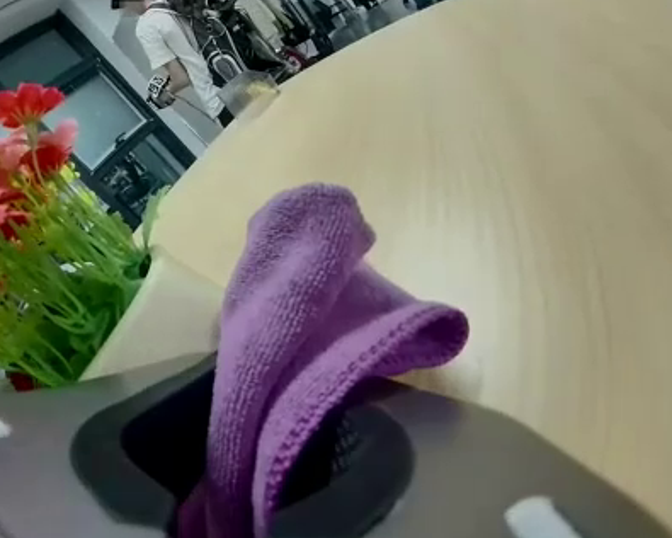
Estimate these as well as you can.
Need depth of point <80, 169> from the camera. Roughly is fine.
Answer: 4 ft from the camera.
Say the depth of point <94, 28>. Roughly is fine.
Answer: I'd say 3 ft.
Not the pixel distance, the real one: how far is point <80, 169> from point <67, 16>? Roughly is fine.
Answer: About 5 ft, straight-line.
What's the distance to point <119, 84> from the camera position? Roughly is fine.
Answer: Somewhere near 5 ft.
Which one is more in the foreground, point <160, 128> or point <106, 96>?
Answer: Point <106, 96>, by the look of it.
